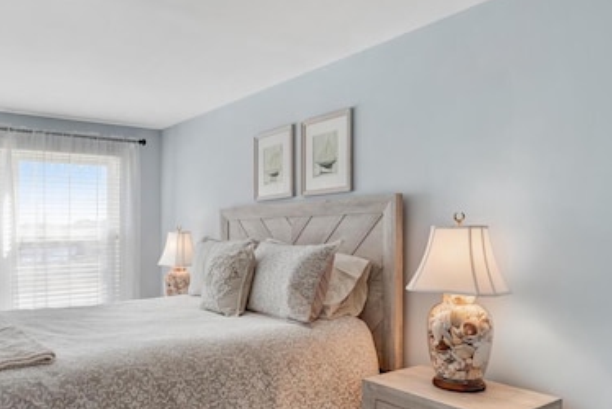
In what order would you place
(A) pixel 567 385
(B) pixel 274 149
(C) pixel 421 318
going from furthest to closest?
(B) pixel 274 149, (C) pixel 421 318, (A) pixel 567 385

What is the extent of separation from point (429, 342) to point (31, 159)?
3.59 meters

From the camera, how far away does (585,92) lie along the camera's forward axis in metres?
2.17

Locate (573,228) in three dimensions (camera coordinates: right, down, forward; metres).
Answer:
(1.03, 0.10, 2.17)

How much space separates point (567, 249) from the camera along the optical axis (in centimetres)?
218

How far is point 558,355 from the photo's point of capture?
7.16 feet

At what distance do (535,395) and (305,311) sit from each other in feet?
3.29

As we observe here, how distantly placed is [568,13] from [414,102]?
75 cm

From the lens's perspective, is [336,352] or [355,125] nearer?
[336,352]

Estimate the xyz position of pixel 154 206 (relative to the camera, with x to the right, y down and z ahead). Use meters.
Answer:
(-1.53, 0.02, 4.96)

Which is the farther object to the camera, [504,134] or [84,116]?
[84,116]

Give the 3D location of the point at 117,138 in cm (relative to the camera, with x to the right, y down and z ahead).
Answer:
(-179, -63, 465)

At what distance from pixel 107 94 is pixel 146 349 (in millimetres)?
2419

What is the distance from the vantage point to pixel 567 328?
217 centimetres

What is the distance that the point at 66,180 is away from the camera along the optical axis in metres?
4.34

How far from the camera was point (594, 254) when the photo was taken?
83.1 inches

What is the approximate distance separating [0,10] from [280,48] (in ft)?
4.77

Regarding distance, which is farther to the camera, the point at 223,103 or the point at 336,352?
the point at 223,103

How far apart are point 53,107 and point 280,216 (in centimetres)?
219

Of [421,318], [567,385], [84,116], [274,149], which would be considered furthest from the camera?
[84,116]

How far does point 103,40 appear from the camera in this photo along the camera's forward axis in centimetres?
266

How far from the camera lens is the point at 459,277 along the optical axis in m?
2.13

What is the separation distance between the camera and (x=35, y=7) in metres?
2.22
